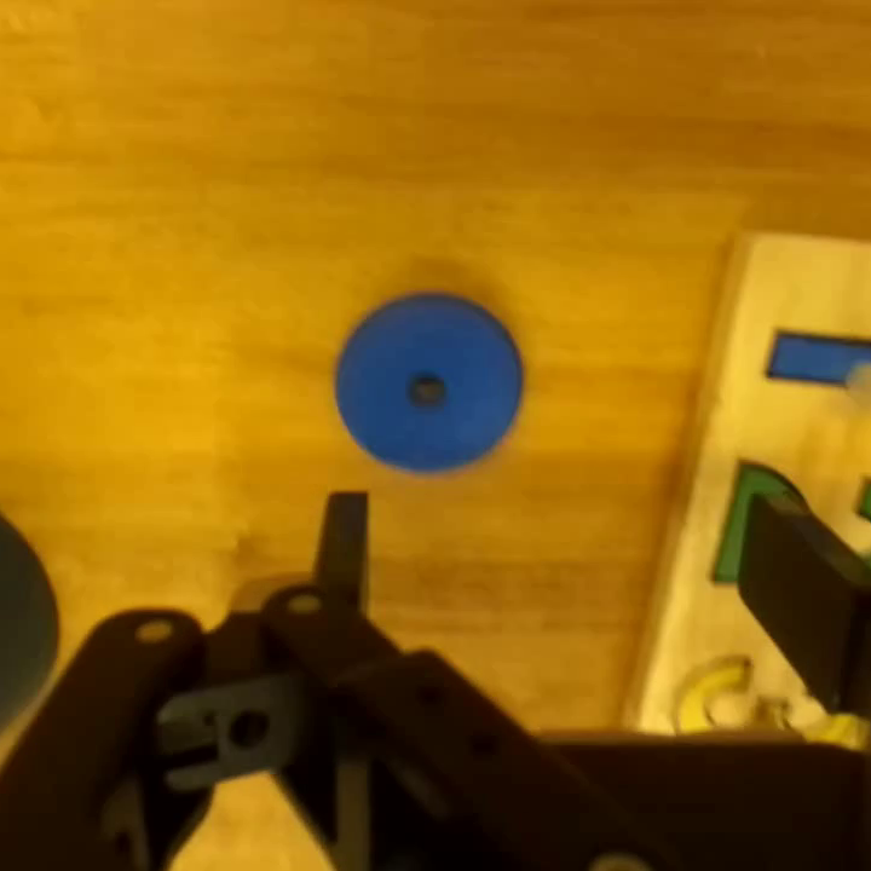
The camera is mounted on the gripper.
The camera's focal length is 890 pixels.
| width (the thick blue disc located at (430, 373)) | 1.5 in. |
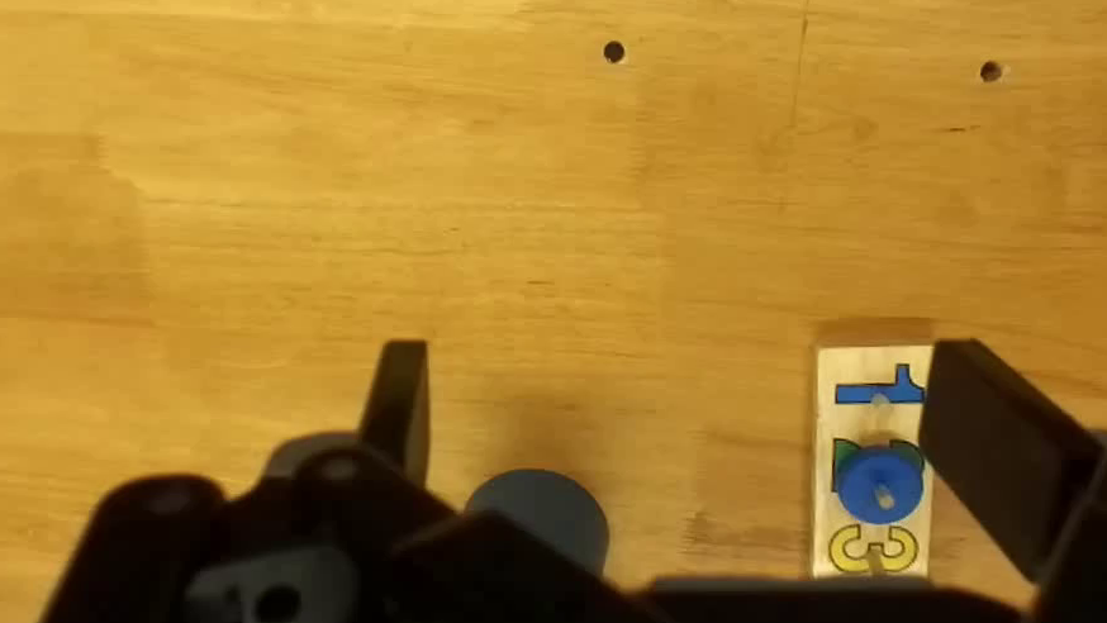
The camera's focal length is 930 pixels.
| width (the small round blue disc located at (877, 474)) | 1.5 in. |
